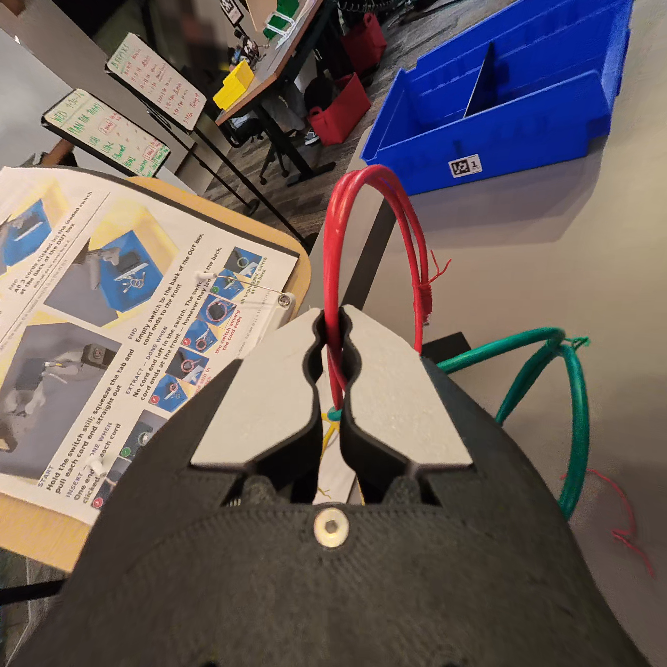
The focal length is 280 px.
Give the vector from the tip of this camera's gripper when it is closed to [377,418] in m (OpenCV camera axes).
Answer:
(0.011, 0.033, -0.069)

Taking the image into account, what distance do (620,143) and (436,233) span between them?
212 mm

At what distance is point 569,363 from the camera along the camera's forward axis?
0.15 metres

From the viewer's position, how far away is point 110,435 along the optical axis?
24.0 cm

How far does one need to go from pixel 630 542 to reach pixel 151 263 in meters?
0.45

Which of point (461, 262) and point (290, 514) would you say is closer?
point (290, 514)

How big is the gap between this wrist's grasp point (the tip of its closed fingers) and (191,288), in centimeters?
19.6

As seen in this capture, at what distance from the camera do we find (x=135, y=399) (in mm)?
248

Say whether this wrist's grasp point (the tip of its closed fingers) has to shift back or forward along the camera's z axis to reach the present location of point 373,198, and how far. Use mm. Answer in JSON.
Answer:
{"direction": "forward", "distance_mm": 409}

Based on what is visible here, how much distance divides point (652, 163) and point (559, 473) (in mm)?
336

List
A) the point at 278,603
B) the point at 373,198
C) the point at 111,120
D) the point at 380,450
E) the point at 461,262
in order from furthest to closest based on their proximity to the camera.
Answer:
the point at 111,120 > the point at 373,198 > the point at 461,262 > the point at 380,450 > the point at 278,603

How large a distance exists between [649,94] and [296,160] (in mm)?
2392

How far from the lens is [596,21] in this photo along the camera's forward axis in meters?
0.36

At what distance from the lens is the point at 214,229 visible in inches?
11.49

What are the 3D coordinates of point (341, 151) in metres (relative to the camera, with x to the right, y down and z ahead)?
(0.065, -1.509, 2.322)

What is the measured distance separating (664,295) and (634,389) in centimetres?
9.1

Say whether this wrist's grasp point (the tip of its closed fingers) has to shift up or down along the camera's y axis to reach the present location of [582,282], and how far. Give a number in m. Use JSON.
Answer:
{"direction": "up", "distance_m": 0.041}

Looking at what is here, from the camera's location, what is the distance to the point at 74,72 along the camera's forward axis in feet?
16.11

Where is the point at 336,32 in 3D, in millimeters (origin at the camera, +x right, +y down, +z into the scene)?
(29, -2644, 2461)

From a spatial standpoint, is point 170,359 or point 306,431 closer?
point 306,431

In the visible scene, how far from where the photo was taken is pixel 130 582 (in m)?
0.04

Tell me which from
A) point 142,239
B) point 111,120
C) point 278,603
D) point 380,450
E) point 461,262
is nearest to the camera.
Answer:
point 278,603

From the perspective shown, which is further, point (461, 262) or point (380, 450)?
point (461, 262)

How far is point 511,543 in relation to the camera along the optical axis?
0.164 ft

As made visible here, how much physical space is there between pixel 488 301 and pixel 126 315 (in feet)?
1.27

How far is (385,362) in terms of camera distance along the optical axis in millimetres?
92

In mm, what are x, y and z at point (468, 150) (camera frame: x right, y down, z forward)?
(182, -246, 377)
